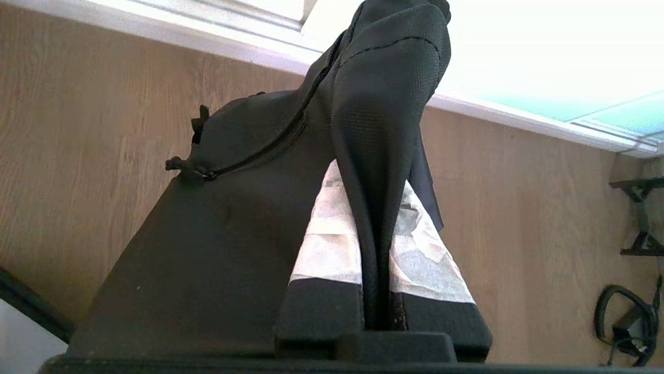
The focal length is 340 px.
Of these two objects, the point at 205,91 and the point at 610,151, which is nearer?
the point at 205,91

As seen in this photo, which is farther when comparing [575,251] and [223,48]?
[575,251]

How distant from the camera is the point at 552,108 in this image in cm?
97.2

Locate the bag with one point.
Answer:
[222, 250]

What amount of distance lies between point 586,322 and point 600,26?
34.57 inches

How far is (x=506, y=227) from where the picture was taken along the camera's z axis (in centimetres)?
102.1

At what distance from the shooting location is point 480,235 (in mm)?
986

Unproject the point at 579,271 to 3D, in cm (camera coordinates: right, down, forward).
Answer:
(78.9, 26.6, 106.7)

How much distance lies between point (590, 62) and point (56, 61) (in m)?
1.13

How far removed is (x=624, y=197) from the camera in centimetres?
120.8

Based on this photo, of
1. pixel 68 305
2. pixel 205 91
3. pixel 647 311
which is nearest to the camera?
pixel 68 305

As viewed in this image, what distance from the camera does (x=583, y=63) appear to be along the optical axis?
746 millimetres

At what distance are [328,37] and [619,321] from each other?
4.064 feet

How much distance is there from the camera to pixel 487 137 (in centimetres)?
105.6

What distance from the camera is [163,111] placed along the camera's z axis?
2.367 feet

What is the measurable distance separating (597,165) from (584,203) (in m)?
0.17

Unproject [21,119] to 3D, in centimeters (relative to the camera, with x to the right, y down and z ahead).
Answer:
(-58.0, -12.8, 61.6)

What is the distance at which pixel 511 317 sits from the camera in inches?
37.71
